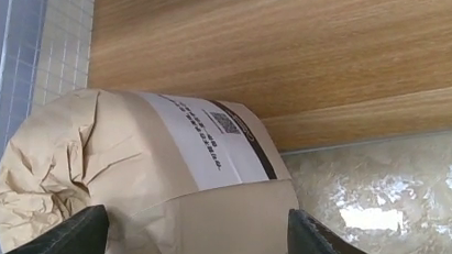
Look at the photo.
Does the bottom board at 322,14 need to move down or up in the image so that it reaches the tan roll?
down
In relation to the bottom board at 322,14, is the tan roll right or left in the image?
left
With the camera as the reference point, is the bottom board at 322,14 closer or farther than the tan roll?
farther
